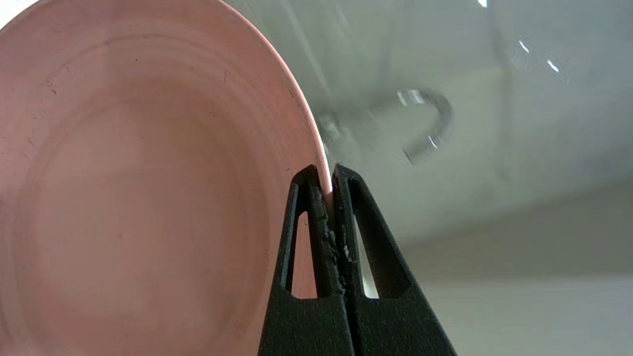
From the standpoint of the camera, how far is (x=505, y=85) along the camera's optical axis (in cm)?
77.6

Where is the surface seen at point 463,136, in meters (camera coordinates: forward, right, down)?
(0.850, 0.311, -0.088)

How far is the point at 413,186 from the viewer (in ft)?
3.10

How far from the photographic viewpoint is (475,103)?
805mm

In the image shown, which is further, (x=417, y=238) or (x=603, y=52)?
(x=417, y=238)

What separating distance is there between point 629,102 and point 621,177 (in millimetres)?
172

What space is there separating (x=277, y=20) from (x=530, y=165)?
0.62 meters

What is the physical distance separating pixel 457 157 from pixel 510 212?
20.2 cm

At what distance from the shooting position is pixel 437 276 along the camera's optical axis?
0.93 m

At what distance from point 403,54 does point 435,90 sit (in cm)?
9.6

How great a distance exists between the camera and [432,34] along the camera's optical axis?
76.2 centimetres

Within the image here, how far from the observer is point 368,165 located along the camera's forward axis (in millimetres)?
939

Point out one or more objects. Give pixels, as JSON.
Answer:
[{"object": "loop handle", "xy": [427, 123]}, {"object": "pale-pink plate", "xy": [113, 201]}]

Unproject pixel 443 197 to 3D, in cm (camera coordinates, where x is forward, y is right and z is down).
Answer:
(95.0, 30.4, 4.7)

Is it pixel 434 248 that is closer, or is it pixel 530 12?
pixel 530 12

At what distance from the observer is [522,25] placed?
721mm

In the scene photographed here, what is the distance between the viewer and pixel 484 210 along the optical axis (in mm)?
948
